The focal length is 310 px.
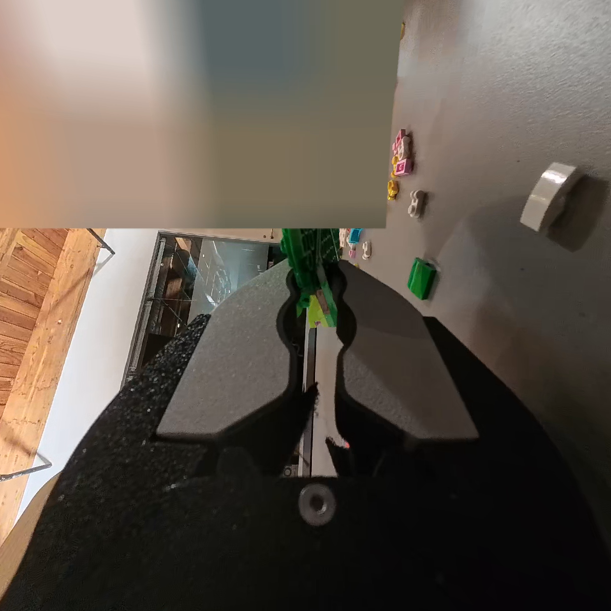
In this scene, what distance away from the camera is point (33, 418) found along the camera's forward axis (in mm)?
3419

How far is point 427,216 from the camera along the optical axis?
15.5cm

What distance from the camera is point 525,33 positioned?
0.094 meters

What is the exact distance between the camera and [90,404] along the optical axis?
358.8cm

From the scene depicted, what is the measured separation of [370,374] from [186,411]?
0.042 metres

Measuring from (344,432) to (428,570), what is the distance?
0.110 ft

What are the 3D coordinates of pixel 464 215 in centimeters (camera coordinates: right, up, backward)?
(6.5, 3.7, -12.4)

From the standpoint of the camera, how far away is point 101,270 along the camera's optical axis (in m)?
4.013

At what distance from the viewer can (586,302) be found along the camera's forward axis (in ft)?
0.238

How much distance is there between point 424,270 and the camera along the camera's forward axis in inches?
5.77

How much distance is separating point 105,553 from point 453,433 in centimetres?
6.1

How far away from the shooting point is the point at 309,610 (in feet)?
0.138

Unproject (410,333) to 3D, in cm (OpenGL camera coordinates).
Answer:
(3.0, -0.7, -8.8)

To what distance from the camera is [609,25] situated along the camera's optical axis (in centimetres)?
6.8

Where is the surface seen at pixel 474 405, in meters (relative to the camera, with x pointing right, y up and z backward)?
(0.037, -0.022, -0.070)

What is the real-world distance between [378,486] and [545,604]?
24mm
